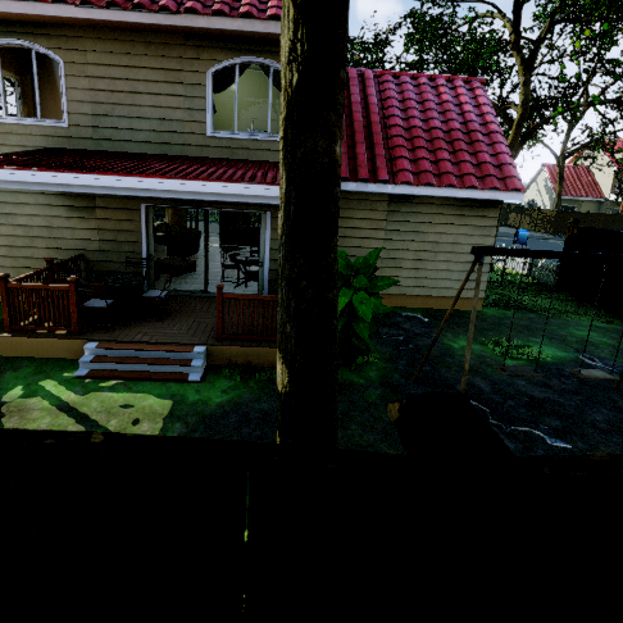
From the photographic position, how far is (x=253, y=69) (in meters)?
11.1

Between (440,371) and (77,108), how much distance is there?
30.4ft

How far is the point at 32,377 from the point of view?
20.8 ft

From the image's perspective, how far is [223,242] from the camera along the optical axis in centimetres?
1735

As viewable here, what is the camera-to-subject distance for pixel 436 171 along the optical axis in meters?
10.3

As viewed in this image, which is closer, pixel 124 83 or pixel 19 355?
pixel 19 355

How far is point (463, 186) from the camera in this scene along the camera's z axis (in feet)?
33.3

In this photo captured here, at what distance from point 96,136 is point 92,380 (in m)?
5.55

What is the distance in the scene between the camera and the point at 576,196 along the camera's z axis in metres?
43.0

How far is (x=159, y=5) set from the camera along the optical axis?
750 centimetres

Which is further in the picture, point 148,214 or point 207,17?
point 148,214

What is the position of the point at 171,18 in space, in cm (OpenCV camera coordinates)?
(-277, -579, 763)

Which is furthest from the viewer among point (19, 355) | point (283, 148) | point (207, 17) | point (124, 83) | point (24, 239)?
point (24, 239)

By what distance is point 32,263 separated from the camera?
9.37 metres

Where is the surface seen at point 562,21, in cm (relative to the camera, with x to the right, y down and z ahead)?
(832, -967, 1338)

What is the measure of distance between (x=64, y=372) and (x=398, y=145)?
9.14 metres

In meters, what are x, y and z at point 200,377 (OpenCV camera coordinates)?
(-1.84, 1.08, 6.78)

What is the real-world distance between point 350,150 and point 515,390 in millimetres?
6866

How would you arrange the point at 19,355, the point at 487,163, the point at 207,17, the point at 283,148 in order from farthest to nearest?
the point at 487,163
the point at 207,17
the point at 19,355
the point at 283,148

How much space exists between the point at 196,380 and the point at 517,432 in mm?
4821

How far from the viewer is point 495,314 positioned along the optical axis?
449 inches

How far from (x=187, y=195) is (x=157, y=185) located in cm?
47

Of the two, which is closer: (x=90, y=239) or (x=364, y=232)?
(x=90, y=239)
